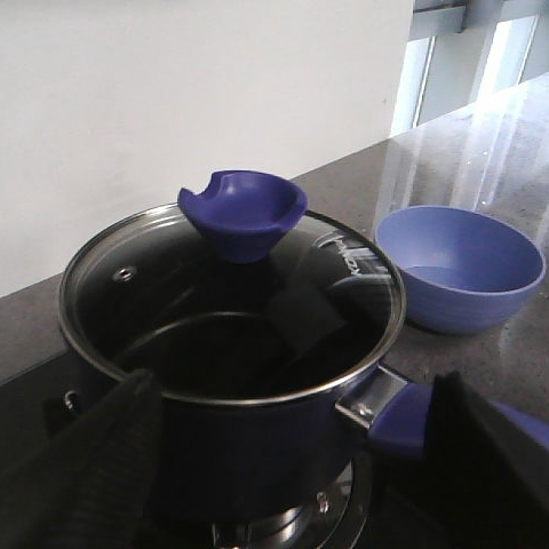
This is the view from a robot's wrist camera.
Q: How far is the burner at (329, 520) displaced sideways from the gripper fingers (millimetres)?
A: Right by 20 millimetres
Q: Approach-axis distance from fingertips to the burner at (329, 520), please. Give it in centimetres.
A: About 15.2 centimetres
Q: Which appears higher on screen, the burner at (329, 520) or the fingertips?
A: The fingertips
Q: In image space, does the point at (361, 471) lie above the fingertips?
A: No
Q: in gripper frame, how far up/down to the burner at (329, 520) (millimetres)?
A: Down by 185 millimetres
